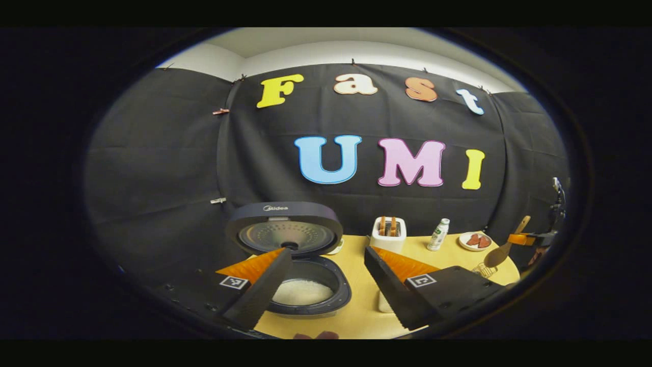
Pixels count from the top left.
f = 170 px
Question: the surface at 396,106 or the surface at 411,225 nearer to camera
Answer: the surface at 396,106

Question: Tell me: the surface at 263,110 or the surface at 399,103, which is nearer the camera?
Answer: the surface at 399,103

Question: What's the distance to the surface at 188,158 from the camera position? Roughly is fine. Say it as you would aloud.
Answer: six hundred sixty-nine millimetres

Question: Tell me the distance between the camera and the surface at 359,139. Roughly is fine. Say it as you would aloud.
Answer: seven hundred sixty-four millimetres

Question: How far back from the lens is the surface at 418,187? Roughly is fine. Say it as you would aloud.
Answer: seven hundred forty-eight millimetres

